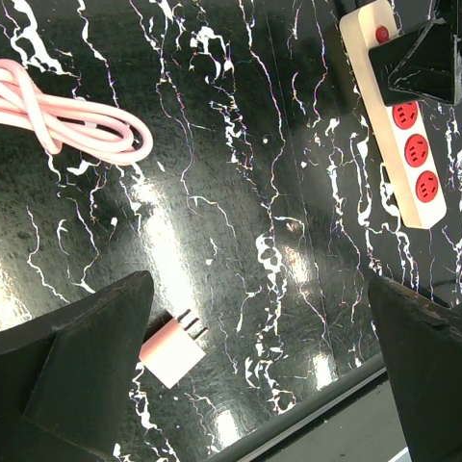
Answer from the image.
Toward the pink plug adapter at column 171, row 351: must the power strip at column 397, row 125 shift left or right in the frame?
left
If the gripper were moved 67 mm forward, would its fingertips pass beyond the pink plug adapter? Yes or no?
Yes
Answer down or up: on screen, which way is the power strip from the pink plug adapter?
up
